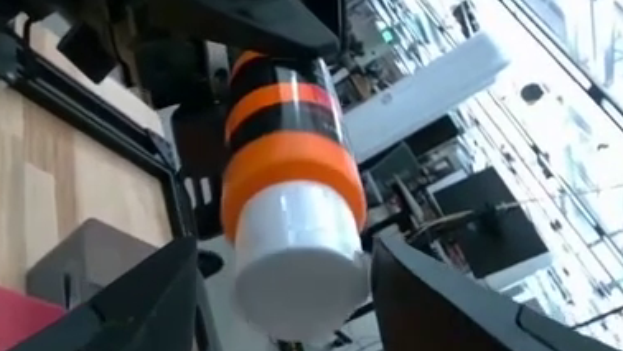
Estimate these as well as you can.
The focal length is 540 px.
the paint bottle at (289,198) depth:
11.7cm
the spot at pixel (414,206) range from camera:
359.1cm
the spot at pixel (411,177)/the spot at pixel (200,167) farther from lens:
the spot at pixel (411,177)
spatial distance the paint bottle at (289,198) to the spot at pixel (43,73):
64.7cm
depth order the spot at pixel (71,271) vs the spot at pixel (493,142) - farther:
the spot at pixel (493,142)
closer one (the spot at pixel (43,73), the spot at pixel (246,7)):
the spot at pixel (246,7)
